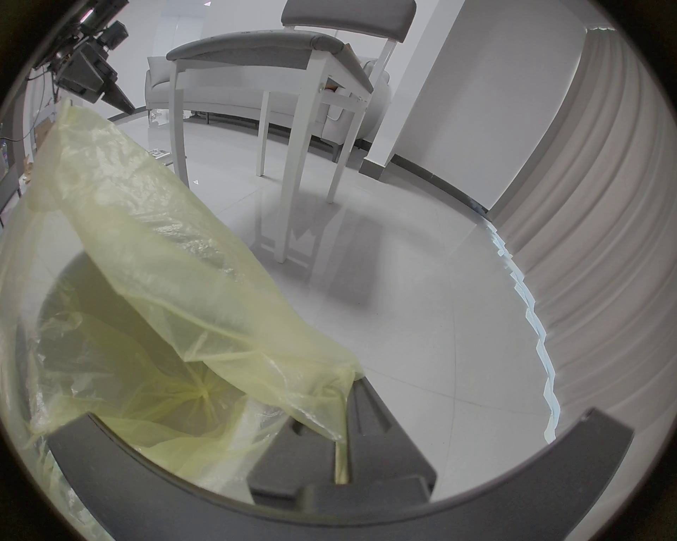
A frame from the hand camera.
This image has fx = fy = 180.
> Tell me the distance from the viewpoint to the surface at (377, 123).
130.9 cm.
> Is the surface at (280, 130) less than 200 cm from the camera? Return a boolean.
True
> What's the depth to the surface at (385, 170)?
127.7 cm.
